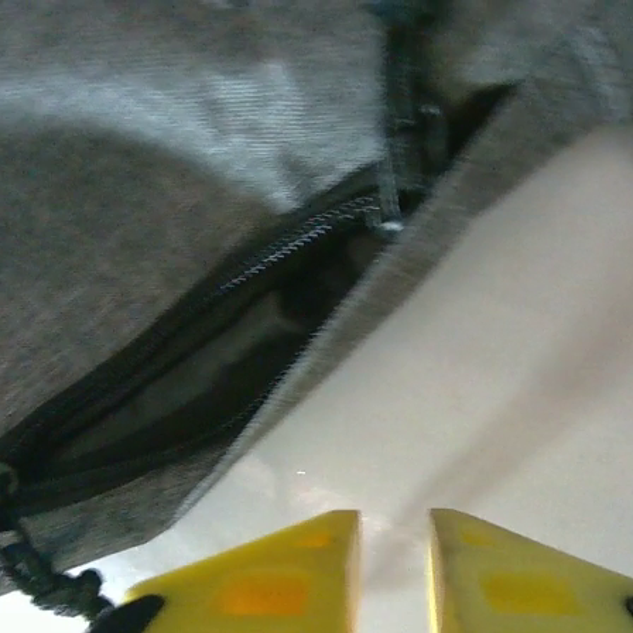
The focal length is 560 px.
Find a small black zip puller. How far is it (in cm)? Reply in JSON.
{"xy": [413, 113], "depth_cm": 11.7}
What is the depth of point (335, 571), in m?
0.070
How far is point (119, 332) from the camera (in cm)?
14.1
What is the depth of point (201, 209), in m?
0.135
